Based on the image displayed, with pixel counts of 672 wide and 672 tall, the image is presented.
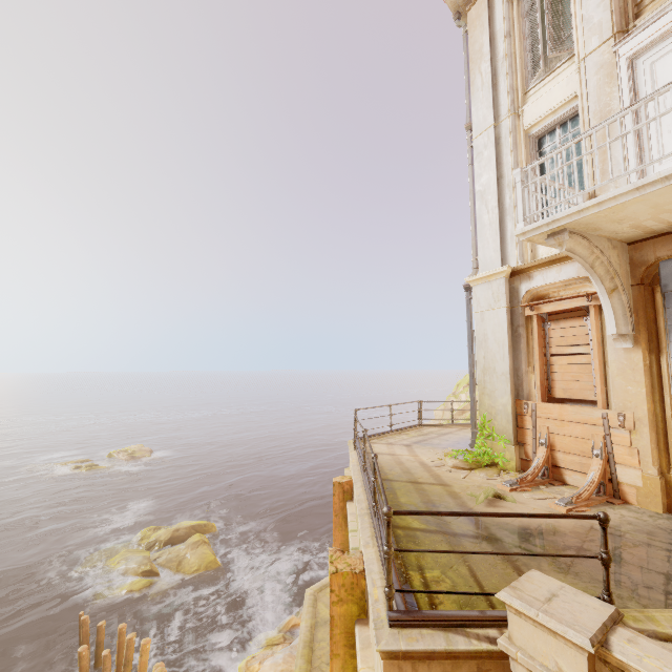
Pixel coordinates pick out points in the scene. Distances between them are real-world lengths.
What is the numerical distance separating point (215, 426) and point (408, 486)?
64.8m

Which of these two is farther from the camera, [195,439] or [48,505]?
[195,439]

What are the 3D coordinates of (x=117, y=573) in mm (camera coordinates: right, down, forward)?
(-11138, 12099, 17094)

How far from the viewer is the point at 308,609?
11.0 metres

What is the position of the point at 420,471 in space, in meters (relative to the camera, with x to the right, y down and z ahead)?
(1.94, 3.12, 7.71)

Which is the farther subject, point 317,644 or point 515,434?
point 317,644

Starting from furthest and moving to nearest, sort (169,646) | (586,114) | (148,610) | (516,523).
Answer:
(148,610)
(169,646)
(586,114)
(516,523)

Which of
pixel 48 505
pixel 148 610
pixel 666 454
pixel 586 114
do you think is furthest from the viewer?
pixel 48 505

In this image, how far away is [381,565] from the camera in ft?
13.1

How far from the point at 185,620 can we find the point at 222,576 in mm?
2315

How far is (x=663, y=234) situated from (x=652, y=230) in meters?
0.30

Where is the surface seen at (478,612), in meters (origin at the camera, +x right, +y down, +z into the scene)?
(1.32, 2.57, 3.12)

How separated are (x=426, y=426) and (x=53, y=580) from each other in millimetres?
21567

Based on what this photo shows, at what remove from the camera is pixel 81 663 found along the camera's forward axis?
10.5 m

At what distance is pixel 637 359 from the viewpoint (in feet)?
19.2

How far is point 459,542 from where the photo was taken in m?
4.61

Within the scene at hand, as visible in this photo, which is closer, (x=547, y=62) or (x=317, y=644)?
(x=547, y=62)

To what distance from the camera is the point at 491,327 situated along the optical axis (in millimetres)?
8328

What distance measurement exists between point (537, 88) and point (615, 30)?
5.73 feet

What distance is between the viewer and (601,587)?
3.65m

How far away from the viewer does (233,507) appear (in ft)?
89.5

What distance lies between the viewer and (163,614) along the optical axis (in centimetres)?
1518

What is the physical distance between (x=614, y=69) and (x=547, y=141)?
1664 mm
